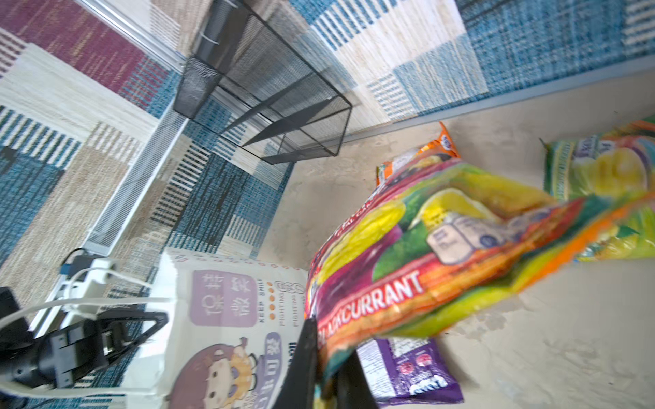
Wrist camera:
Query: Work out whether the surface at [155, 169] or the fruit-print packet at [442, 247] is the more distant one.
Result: the surface at [155, 169]
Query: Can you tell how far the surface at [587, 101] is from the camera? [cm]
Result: 28.0 cm
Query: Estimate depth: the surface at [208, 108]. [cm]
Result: 72.7 cm
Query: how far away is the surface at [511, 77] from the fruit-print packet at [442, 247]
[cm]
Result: 43.8 cm
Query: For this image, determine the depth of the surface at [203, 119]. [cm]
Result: 71.9 cm
